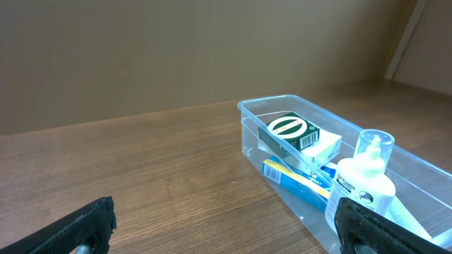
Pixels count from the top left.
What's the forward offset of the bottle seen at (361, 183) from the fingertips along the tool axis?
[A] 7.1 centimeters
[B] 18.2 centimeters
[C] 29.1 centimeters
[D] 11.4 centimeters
[D]
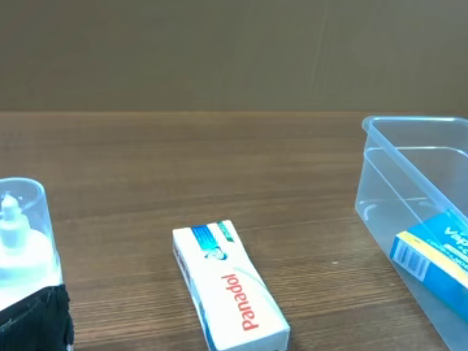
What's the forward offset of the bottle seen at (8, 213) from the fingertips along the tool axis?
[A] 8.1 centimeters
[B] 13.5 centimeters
[A]
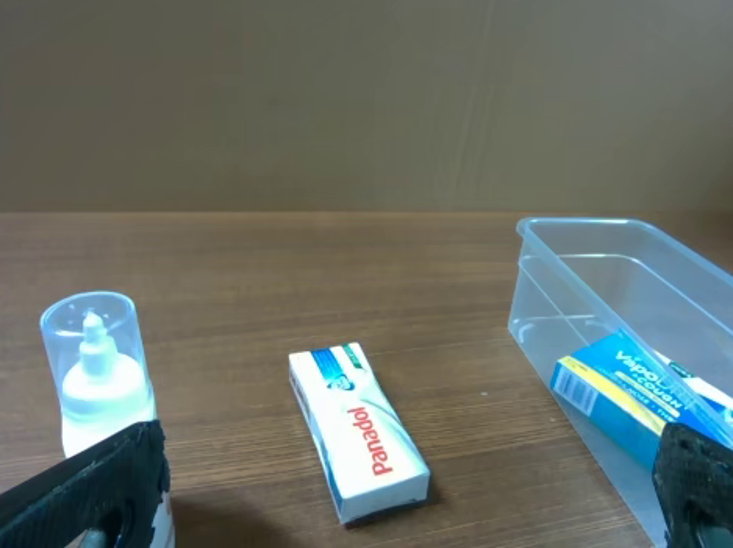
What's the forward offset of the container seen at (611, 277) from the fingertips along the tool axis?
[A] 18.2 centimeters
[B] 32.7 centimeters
[B]
